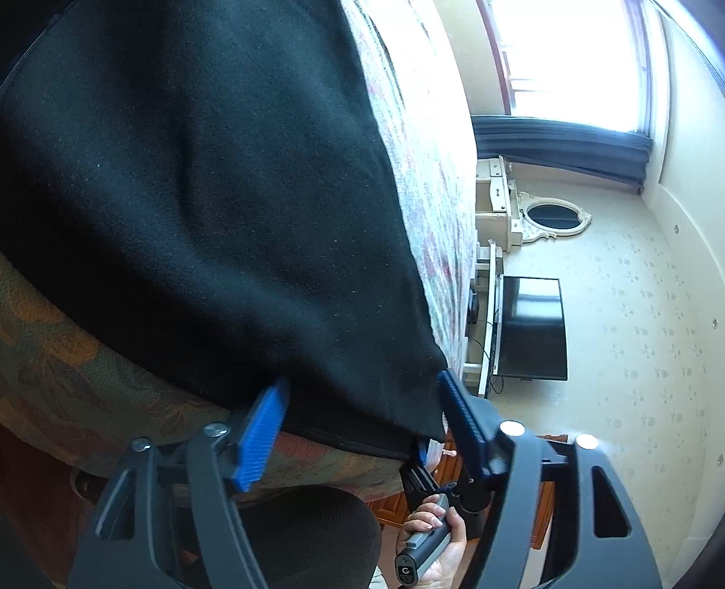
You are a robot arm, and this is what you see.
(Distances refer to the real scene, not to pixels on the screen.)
- d(point 583,199, point 482,87): 1.68 m.
- measured distance point 536,197 to point 240,139: 3.39 m.
- farther from lens, point 368,128 or point 497,356: Point 497,356.
- point 583,199 depth (from camera): 2.28 m.
- point 536,197 or point 568,343 in front: Point 568,343.
- point 497,356 ↔ point 368,128 distance: 1.76 m.
- camera range to point 240,139: 0.07 m.
- camera depth of point 482,87: 2.08 m.
